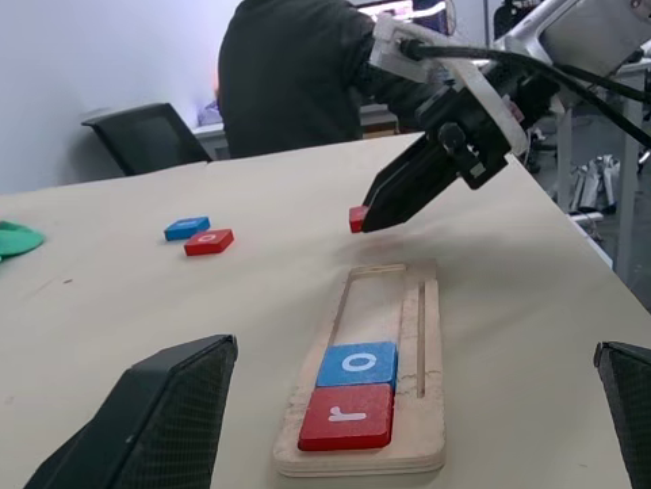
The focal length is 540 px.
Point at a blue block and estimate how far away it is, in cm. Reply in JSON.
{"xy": [349, 362], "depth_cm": 21.9}
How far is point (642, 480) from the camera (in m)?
0.087
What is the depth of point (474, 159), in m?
0.304
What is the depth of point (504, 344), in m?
0.243
